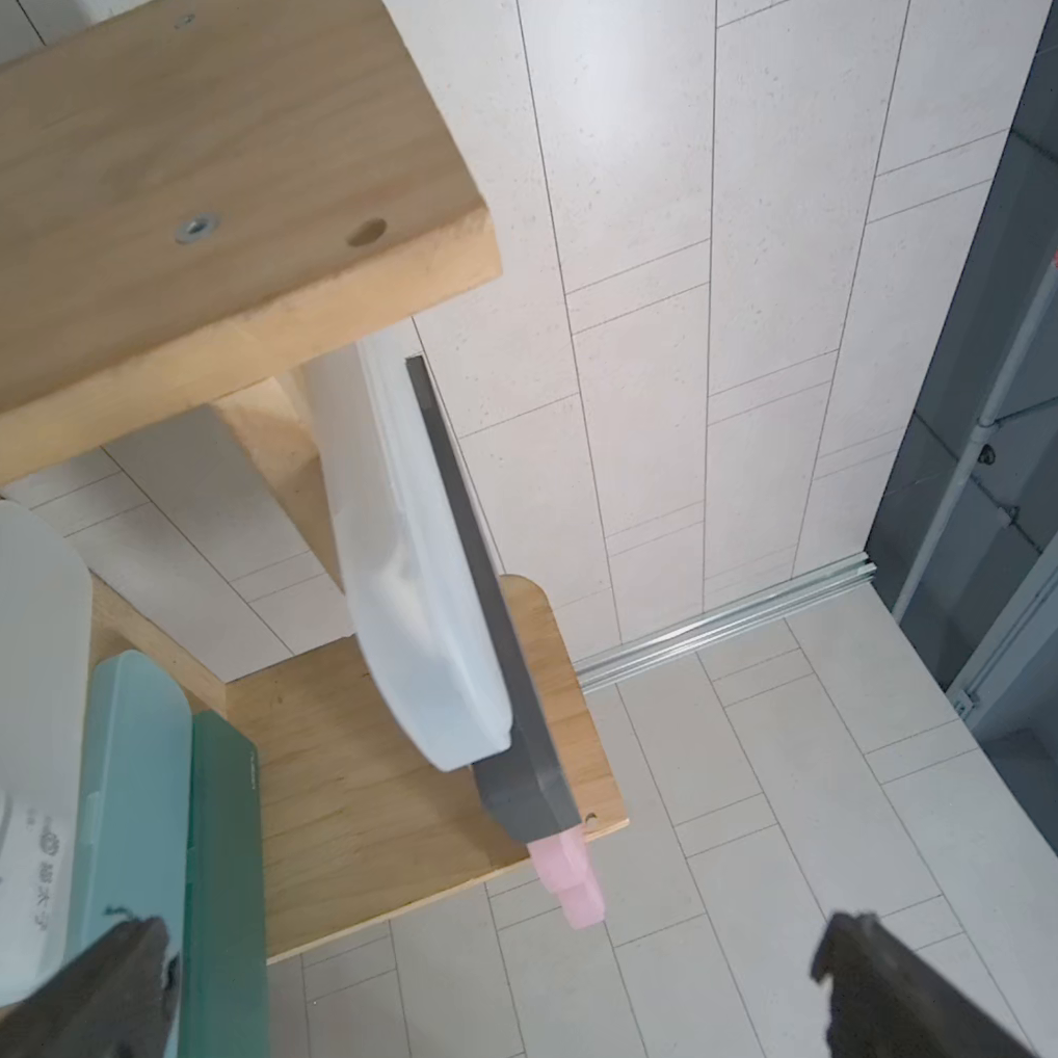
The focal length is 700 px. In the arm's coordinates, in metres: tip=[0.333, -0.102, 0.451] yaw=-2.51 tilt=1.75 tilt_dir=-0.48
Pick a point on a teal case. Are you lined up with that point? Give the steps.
Teal case: at (227, 1006)
Going straight down, the gripper lands: left of the picture
Offset right in the picture ≈ 0.109 m
Offset up in the picture ≈ 0.287 m
Picture right, in the arm's axes = (cos(yaw), sin(yaw)) = (cos(-2.51), sin(-2.51)) = (-0.807, -0.590)
Picture up, in the arm's axes = (-sin(yaw), cos(yaw)) = (0.590, -0.807)
Move = offset right * picture right + offset up * picture up = 0.109 * (-0.807, -0.590) + 0.287 * (0.590, -0.807) = (0.081, -0.296) m
New position = tip + move = (0.333, -0.102) + (0.081, -0.296) = (0.414, -0.398) m
Distance to move = sqrt(0.081^2 + (-0.296)^2) = 0.307 m
Lined up (within 0.02 m)? 0.307 >= 0.02, so no
